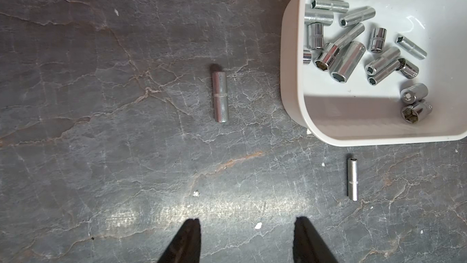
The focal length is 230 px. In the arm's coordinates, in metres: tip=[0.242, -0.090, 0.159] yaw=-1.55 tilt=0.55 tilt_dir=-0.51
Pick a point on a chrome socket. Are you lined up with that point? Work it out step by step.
Chrome socket: at (343, 67)
Spot straight below the gripper: (203, 149)
Error right in the picture ≈ 0.160 m
Error up in the picture ≈ 0.083 m
Picture right, in the arm's axes = (cos(yaw), sin(yaw)) = (cos(-1.55), sin(-1.55)) = (0.021, -1.000)
Picture up, in the arm's axes = (-sin(yaw), cos(yaw)) = (1.000, 0.021)
Move = error right × picture right + error up × picture up = 0.160 × (0.021, -1.000) + 0.083 × (1.000, 0.021) = (0.086, -0.158) m
New position = tip + move = (0.242, -0.090) + (0.086, -0.158) = (0.328, -0.248) m
Length of the move = √(0.086² + (-0.158)²) = 0.180 m
Lined up (within 0.02 m)? 0.180 ≥ 0.02, so no
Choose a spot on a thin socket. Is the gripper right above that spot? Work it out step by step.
Thin socket: at (359, 15)
Spot straight below the gripper: (203, 149)
Error right in the picture ≈ 0.189 m
Error up in the picture ≈ 0.144 m
Picture right, in the arm's axes = (cos(yaw), sin(yaw)) = (cos(-1.55), sin(-1.55)) = (0.021, -1.000)
Picture up, in the arm's axes = (-sin(yaw), cos(yaw)) = (1.000, 0.021)
Move = error right × picture right + error up × picture up = 0.189 × (0.021, -1.000) + 0.144 × (1.000, 0.021) = (0.148, -0.186) m
New position = tip + move = (0.242, -0.090) + (0.148, -0.186) = (0.390, -0.276) m
Length of the move = √(0.148² + (-0.186)²) = 0.238 m
Lined up (within 0.02 m)? 0.238 ≥ 0.02, so no
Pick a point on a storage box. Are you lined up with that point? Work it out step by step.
Storage box: at (429, 8)
Spot straight below the gripper: (203, 149)
Error right in the picture ≈ 0.283 m
Error up in the picture ≈ 0.156 m
Picture right, in the arm's axes = (cos(yaw), sin(yaw)) = (cos(-1.55), sin(-1.55)) = (0.021, -1.000)
Picture up, in the arm's axes = (-sin(yaw), cos(yaw)) = (1.000, 0.021)
Move = error right × picture right + error up × picture up = 0.283 × (0.021, -1.000) + 0.156 × (1.000, 0.021) = (0.162, -0.280) m
New position = tip + move = (0.242, -0.090) + (0.162, -0.280) = (0.404, -0.370) m
Length of the move = √(0.162² + (-0.280)²) = 0.323 m
Lined up (within 0.02 m)? 0.323 ≥ 0.02, so no
